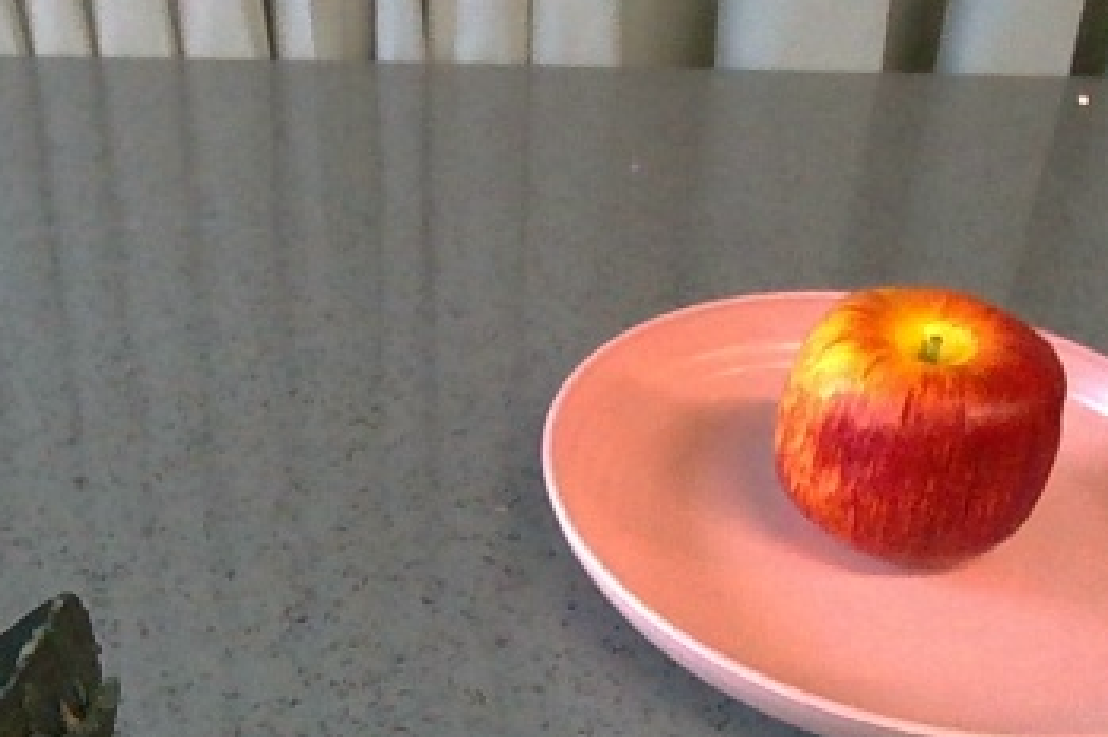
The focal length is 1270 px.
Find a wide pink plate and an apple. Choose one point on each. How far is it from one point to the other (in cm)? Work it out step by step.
Wide pink plate: pixel (1014, 659), depth ~ 31.0 cm
Apple: pixel (922, 405), depth ~ 30.1 cm
Difference in the image plane ~ 6.8 cm
Depth difference = 31.0 - 30.1 = 0.9 cm
Straight-line distance = sqrt(difference in the image plane**2 + depth difference**2) = sqrt(6.8**2 + 0.9**2) = 6.9 cm
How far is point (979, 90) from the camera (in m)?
0.716
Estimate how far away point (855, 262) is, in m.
0.519
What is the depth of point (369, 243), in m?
0.526
